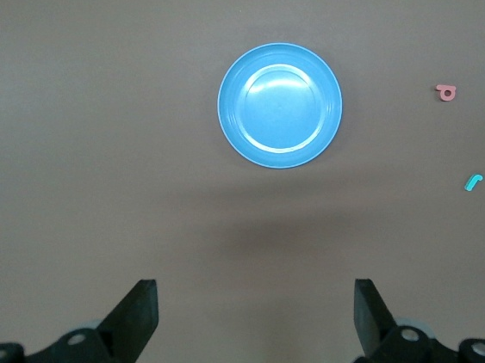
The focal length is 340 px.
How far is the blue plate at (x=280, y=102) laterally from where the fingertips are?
right: 1.3 cm
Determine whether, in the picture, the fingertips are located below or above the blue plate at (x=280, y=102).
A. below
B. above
A.
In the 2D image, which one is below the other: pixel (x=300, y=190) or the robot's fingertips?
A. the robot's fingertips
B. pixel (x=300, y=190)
A.
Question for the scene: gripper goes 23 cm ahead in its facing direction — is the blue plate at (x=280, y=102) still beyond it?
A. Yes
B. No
A.
